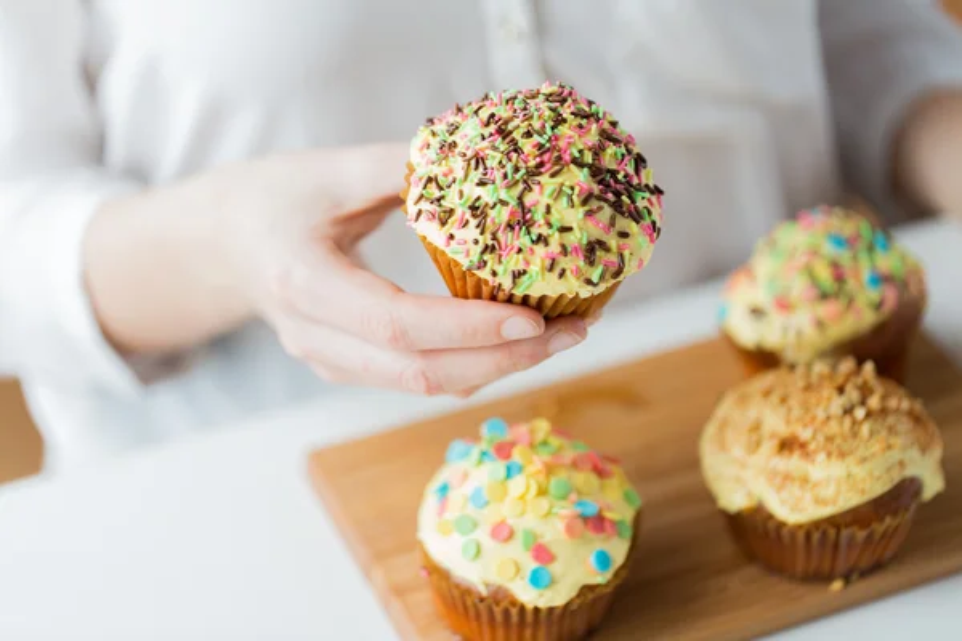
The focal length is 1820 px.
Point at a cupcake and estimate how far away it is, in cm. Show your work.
Pixel: (531, 201)
Endpoints: (409, 162), (656, 239)
Span in the image = √((656 − 409)² + (239 − 162)²) = 259 px
True span ≈ 7.0 cm
Depth = focal length × true span ÷ span in the image = 1820 × 7.0 ÷ 259 = 49.2 cm
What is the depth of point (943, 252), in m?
0.69
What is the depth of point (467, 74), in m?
0.62
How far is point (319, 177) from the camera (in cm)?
55.4
